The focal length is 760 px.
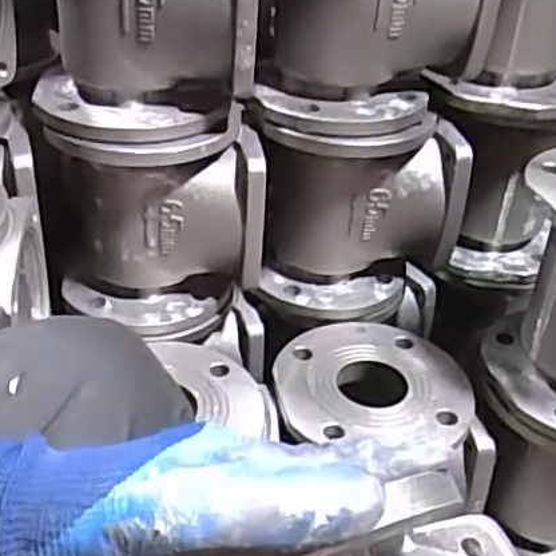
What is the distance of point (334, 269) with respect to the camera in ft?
2.516

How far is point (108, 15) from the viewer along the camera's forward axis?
1.892 feet

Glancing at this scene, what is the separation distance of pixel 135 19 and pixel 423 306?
0.465 meters

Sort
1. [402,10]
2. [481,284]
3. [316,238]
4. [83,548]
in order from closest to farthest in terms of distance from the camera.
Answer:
1. [83,548]
2. [402,10]
3. [316,238]
4. [481,284]

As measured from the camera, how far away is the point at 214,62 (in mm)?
601

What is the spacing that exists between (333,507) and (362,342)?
497 mm

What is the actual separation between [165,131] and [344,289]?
262 millimetres

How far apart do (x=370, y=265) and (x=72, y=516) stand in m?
0.568

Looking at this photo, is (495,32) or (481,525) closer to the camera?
(481,525)

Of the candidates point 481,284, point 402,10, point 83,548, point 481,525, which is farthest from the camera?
point 481,284

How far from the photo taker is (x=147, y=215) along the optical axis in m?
0.677

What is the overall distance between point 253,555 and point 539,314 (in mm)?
450

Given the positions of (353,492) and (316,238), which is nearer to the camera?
(353,492)

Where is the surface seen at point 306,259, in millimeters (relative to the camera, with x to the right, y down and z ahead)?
(29, -19, 770)

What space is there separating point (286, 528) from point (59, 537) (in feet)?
0.240

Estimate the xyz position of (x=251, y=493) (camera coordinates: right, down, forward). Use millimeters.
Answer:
(-8, 69, 248)

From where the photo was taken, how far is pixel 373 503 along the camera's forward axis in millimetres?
251

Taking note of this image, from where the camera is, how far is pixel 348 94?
2.170 ft

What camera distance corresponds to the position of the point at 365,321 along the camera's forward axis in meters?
0.765

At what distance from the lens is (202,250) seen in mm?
706

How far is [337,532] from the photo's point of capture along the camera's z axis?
24.4 cm

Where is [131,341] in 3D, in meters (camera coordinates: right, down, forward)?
(-0.071, 0.031, 0.370)

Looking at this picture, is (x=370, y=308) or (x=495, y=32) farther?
(x=370, y=308)
